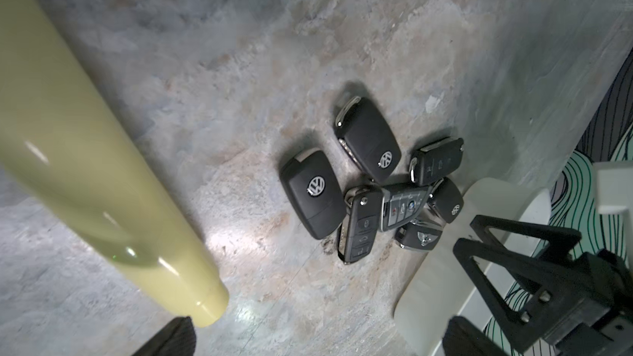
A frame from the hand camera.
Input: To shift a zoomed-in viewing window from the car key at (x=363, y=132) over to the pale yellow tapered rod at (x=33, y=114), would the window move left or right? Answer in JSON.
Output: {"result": "left"}
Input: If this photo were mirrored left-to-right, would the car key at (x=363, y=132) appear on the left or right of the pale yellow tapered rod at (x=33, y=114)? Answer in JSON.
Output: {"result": "left"}
